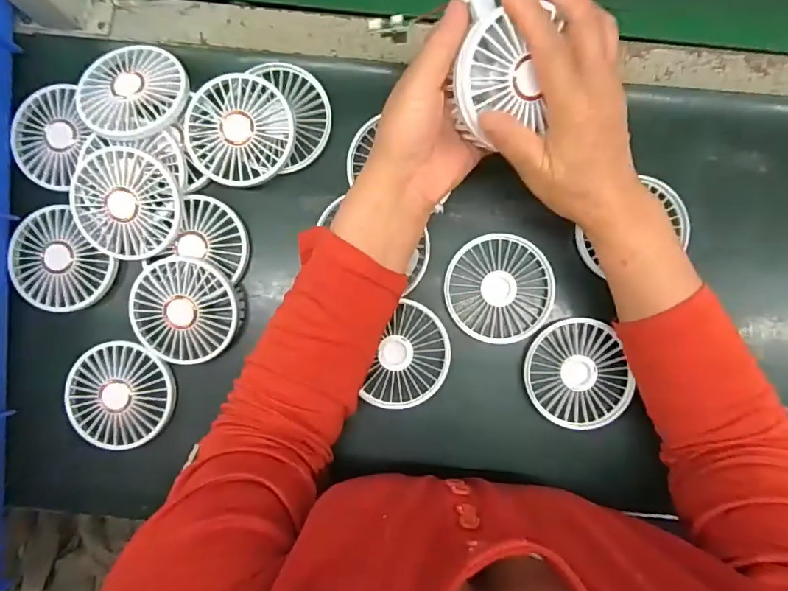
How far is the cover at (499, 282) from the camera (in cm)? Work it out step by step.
Endpoints: (443, 289), (555, 289)
Physical size ≈ 9.5 cm
Size in the image = 555 - 443 = 112 px
Focal length ≈ 520 px
Distance = focal length · physical size / size in the image = 520 · 9.5 / 112 = 44.1 cm
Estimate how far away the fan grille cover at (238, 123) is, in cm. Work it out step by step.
Endpoints: (238, 72), (238, 187)
Physical size ≈ 9.4 cm
Size in the image = 187 - 72 = 115 px
Distance = focal length · physical size / size in the image = 520 · 9.4 / 115 = 42.5 cm
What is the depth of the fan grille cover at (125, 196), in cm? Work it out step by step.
Endpoints: (125, 146), (125, 260)
Physical size ≈ 9.2 cm
Size in the image = 260 - 146 = 114 px
Distance = focal length · physical size / size in the image = 520 · 9.2 / 114 = 42.0 cm
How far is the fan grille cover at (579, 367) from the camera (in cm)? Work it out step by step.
Endpoints: (579, 317), (579, 431)
Physical size ≈ 9.4 cm
Size in the image = 431 - 317 = 114 px
Distance = focal length · physical size / size in the image = 520 · 9.4 / 114 = 42.9 cm
